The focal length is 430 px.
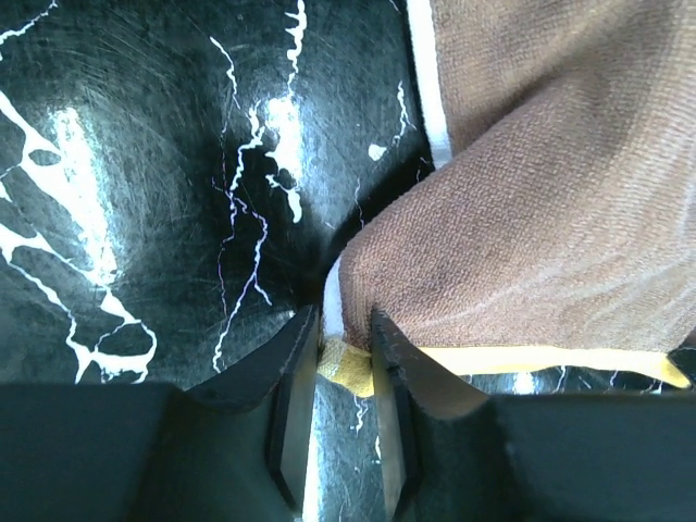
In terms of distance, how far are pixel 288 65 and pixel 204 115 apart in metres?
0.029

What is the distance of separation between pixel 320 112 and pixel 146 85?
5.0 centimetres

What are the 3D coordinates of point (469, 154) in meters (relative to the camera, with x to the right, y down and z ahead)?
(0.038, -0.035, 0.135)

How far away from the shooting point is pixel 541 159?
0.428 ft

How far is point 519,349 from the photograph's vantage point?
176mm

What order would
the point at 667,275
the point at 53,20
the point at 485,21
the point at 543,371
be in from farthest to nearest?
1. the point at 543,371
2. the point at 667,275
3. the point at 485,21
4. the point at 53,20

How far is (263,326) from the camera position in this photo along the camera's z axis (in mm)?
155

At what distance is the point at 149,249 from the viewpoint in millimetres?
132

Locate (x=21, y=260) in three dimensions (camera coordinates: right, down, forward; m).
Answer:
(-0.096, -0.001, 0.122)

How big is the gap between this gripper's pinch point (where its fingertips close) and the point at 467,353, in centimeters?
5.3

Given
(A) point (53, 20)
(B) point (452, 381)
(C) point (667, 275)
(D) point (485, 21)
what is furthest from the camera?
(C) point (667, 275)

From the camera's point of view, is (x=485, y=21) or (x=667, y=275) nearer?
(x=485, y=21)

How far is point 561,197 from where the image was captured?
13.1cm

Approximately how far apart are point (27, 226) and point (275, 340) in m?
0.080

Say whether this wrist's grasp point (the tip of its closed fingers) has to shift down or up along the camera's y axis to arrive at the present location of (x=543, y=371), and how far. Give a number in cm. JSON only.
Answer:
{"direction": "down", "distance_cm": 3.5}

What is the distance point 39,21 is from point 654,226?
19.4cm

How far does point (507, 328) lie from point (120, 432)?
0.156m

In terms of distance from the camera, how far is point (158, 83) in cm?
11.6

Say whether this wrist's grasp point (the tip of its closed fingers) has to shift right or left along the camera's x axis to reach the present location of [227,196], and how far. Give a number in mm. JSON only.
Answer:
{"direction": "left", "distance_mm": 37}

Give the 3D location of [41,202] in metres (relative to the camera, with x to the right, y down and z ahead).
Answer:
(-0.087, -0.018, 0.118)

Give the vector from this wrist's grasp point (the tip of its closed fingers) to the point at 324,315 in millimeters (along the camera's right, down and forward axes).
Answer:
(-7, -2, -1)

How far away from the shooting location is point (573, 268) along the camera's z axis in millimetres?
149

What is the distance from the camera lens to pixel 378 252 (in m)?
0.138

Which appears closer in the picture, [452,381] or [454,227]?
[452,381]

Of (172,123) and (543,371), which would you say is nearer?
(172,123)

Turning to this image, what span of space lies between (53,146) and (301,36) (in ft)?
0.248

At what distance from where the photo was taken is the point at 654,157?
0.128 metres
